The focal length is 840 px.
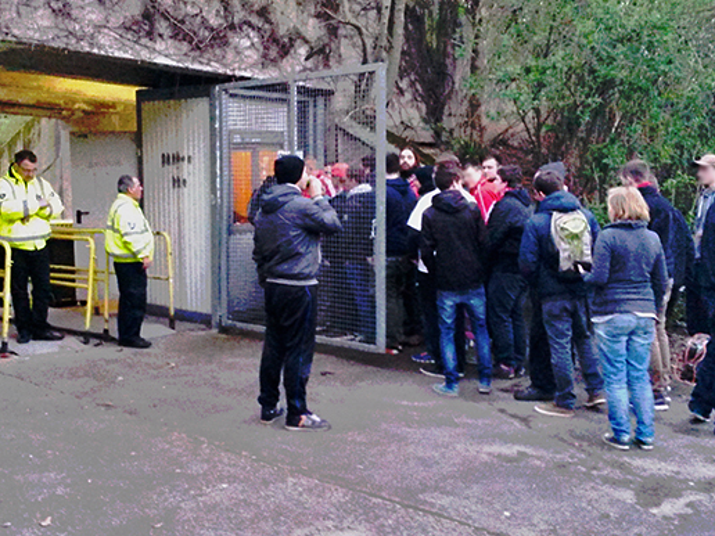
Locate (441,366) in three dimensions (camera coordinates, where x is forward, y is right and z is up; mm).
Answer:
(7182, 706, -835)

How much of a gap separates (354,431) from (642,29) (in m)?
5.31

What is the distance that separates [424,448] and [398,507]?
38.9 inches

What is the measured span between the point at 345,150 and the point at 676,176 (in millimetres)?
3753

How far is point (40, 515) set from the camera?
157 inches

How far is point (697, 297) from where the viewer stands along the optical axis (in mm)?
6460

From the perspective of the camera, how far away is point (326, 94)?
26.3 ft

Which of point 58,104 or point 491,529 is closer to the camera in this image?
point 491,529

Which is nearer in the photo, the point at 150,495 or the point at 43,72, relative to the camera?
the point at 150,495

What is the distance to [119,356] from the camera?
7.47 m

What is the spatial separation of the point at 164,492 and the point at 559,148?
6.61 metres

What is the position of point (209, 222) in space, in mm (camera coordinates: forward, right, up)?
(8528, -1518, 470)

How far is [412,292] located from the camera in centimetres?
815

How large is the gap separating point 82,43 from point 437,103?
5.44 metres

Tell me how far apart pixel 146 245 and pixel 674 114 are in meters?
5.50

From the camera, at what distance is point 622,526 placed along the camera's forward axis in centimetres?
408

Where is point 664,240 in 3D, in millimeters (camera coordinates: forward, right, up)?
(6276, 2225, 202)

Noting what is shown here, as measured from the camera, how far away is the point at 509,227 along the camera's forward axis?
647 cm

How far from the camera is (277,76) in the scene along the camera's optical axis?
812 cm

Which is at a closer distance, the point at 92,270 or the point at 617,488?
the point at 617,488

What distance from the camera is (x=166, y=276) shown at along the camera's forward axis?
9.07 metres

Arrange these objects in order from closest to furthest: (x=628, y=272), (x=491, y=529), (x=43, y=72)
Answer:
1. (x=491, y=529)
2. (x=628, y=272)
3. (x=43, y=72)

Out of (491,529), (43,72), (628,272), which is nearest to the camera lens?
(491,529)
